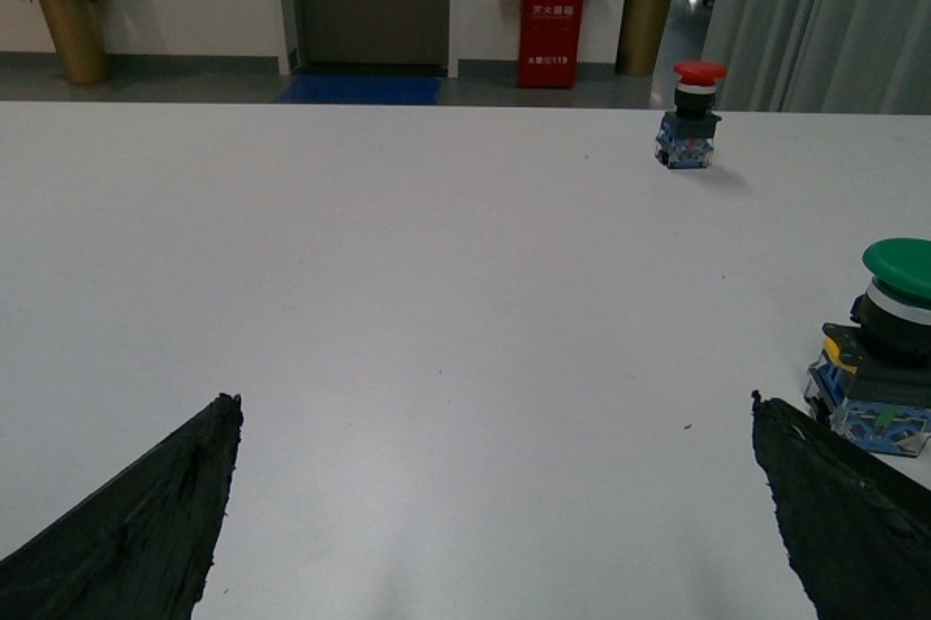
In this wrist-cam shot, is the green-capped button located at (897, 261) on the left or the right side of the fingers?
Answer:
Right
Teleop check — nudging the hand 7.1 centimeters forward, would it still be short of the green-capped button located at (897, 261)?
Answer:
Yes
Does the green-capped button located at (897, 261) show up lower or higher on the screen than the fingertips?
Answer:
Higher
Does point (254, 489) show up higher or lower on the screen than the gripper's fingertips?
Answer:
Lower
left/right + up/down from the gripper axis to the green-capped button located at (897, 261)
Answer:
Right by 14.4 centimeters, then down by 2.7 centimeters
